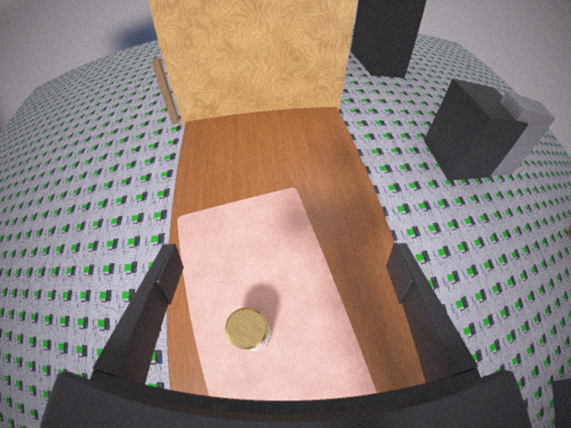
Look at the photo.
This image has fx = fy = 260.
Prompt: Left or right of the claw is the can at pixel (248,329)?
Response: Left.

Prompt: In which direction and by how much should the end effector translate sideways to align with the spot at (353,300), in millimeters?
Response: 142 mm to the right.

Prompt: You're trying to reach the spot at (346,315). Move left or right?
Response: Right.

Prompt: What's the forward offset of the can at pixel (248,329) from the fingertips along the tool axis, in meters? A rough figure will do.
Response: Approx. 0.10 m.

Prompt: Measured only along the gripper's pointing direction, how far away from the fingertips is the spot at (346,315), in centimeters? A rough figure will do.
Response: Approx. 19 cm.

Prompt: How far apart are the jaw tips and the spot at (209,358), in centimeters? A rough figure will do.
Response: Approx. 43 cm.

